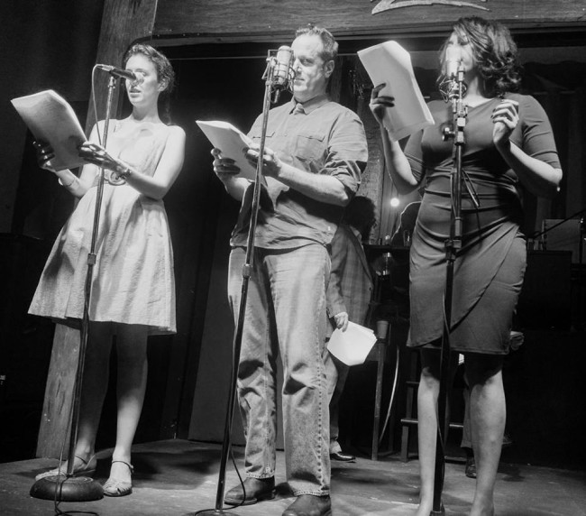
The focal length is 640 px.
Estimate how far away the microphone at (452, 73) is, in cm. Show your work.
Opposite edges: (452, 45), (458, 98)
True span across the line of sight ≈ 15.0 cm
Span in pixels = √((458 − 452)² + (98 − 45)²) = 53 px
Distance = focal length × true span / span in pixels = 640 × 15.0 / 53 = 181.1 cm
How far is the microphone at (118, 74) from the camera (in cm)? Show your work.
Opposite edges: (94, 67), (141, 79)
True span across the line of sight ≈ 16.7 cm
Span in pixels = √((141 − 94)² + (79 − 67)²) = 49 px
Distance = focal length × true span / span in pixels = 640 × 16.7 / 49 = 218.1 cm
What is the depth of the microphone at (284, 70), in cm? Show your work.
Opposite edges: (286, 45), (282, 89)
True span across the line of sight ≈ 13.4 cm
Span in pixels = √((286 − 282)² + (89 − 45)²) = 44 px
Distance = focal length × true span / span in pixels = 640 × 13.4 / 44 = 194.9 cm
